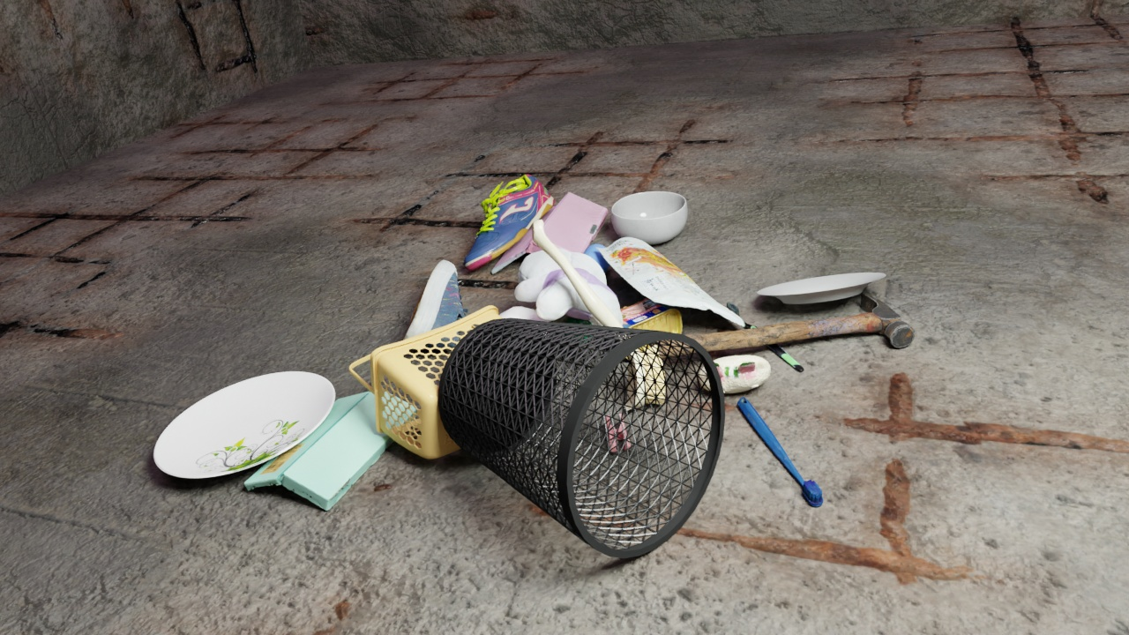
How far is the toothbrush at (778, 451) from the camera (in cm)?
89.0
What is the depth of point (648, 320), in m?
1.091
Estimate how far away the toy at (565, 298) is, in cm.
109.9
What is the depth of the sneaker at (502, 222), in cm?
145.0
